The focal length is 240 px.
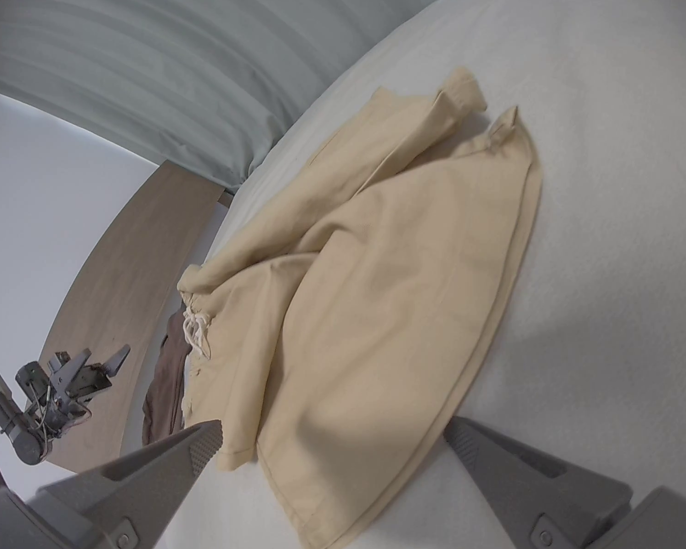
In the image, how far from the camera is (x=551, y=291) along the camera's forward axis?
6.3cm

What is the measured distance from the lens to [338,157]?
13.6cm

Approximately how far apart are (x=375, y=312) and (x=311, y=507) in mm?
104

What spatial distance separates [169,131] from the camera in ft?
3.228

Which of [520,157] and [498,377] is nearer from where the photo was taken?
[498,377]

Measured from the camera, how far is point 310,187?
14.2 centimetres

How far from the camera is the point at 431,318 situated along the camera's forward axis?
0.307 feet

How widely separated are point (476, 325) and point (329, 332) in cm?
7.7

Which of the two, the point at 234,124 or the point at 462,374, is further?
the point at 234,124

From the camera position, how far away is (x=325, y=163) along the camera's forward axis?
0.142m

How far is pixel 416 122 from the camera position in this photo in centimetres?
11.0

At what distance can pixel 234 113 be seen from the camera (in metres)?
0.964

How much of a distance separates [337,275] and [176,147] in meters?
1.466

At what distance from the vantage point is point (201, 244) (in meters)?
1.060

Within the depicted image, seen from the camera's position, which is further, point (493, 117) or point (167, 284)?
point (167, 284)

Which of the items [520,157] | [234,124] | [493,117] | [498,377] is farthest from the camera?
[234,124]

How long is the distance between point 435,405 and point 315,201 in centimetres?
12.3

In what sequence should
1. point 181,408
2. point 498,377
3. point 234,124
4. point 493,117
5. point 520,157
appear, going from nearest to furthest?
1. point 498,377
2. point 520,157
3. point 493,117
4. point 181,408
5. point 234,124

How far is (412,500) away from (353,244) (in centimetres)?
12.3

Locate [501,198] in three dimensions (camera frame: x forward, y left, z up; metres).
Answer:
(0.092, -0.068, 0.034)

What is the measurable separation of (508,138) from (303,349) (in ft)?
0.541

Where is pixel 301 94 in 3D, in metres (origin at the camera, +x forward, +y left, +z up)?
(0.928, 0.173, 0.801)

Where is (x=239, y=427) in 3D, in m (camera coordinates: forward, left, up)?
(0.135, 0.072, -0.104)
